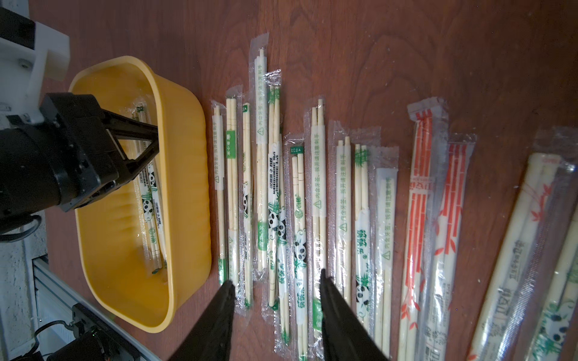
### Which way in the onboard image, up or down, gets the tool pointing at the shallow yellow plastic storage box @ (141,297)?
Down.

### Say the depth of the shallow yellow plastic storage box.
Roughly 0.239 m.

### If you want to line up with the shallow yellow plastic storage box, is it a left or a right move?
Left.

